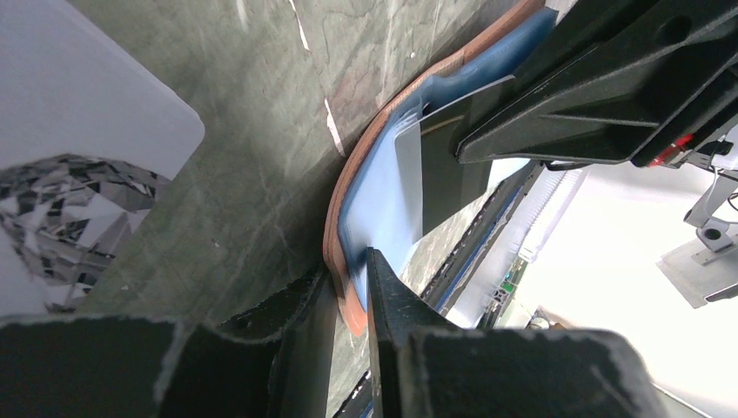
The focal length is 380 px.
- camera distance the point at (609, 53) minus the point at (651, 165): -0.035 meters
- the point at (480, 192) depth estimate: 0.205 meters
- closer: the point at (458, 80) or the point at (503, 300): The point at (458, 80)
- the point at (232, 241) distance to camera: 0.104 meters
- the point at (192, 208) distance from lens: 0.089 meters
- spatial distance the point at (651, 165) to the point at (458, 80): 0.098 meters
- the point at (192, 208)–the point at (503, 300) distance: 0.828 meters
